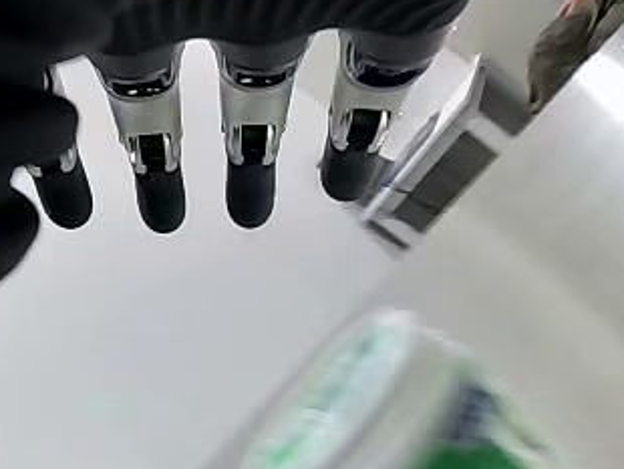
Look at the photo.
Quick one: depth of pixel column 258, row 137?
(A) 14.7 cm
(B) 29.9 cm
(A)
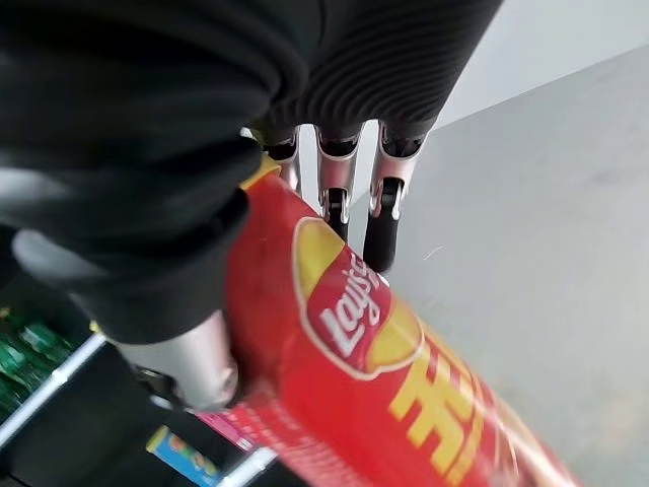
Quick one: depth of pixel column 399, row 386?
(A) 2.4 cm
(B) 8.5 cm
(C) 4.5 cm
(B)
